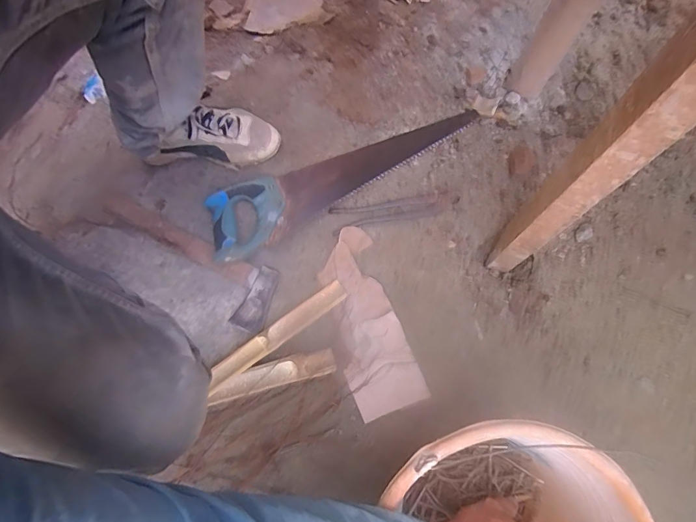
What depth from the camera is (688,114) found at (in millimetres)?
282

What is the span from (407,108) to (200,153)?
37.6 centimetres

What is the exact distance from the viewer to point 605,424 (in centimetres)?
57.9

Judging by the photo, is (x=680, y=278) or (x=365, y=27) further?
(x=365, y=27)

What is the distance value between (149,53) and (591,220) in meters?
0.676

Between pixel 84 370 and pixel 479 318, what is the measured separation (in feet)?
1.703

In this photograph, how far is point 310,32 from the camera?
2.786 feet

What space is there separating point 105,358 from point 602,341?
0.667 m

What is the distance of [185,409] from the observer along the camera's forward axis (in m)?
0.317

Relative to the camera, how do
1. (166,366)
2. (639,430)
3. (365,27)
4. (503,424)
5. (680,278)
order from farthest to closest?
(365,27) > (680,278) > (639,430) > (503,424) > (166,366)

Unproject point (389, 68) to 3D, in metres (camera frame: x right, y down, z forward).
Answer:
(0.083, -0.380, 0.783)

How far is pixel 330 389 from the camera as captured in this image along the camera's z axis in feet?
1.972

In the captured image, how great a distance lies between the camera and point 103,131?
0.794 metres

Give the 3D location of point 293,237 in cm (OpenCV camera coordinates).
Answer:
(-9.1, -4.0, 66.8)

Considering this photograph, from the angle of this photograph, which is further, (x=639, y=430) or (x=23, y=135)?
(x=23, y=135)

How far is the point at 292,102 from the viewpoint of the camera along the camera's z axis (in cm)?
74.7

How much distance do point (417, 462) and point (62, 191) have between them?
2.606ft

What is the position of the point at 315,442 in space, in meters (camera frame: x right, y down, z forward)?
(-0.049, 0.272, 0.594)

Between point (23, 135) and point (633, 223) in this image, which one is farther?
point (23, 135)

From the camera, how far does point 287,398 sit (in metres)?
0.601

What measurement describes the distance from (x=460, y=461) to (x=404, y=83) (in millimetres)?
647

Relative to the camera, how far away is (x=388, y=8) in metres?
0.898

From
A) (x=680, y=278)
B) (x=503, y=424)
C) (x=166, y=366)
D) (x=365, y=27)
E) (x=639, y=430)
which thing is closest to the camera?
(x=166, y=366)
